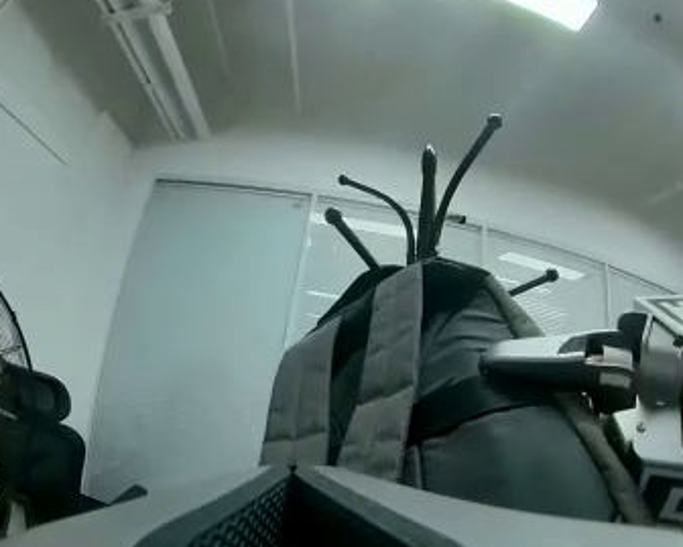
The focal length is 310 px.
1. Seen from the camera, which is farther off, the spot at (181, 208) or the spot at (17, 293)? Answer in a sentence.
It's the spot at (181, 208).
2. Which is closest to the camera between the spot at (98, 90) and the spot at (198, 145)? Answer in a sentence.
The nearer one is the spot at (98, 90).
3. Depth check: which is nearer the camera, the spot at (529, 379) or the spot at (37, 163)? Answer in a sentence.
The spot at (529, 379) is the nearer one.
